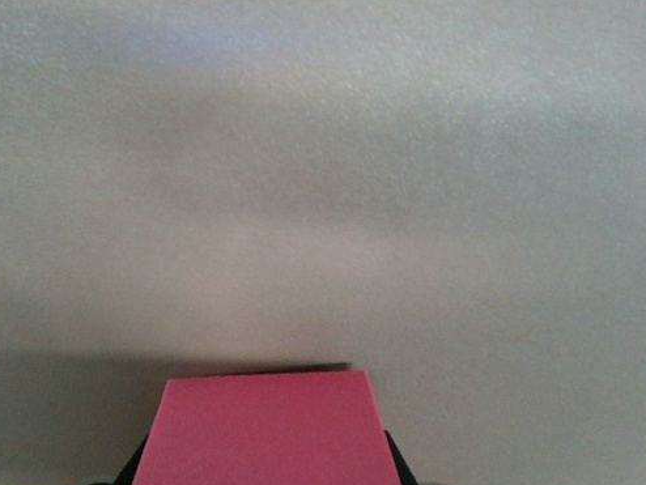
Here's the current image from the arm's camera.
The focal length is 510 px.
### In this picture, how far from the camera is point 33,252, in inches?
5.0 inches

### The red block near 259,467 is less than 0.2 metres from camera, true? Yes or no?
Yes

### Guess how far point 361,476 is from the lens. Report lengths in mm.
111 millimetres

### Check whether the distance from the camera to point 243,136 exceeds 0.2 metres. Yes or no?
No

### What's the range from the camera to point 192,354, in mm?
145 millimetres

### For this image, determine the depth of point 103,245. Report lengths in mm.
131 millimetres

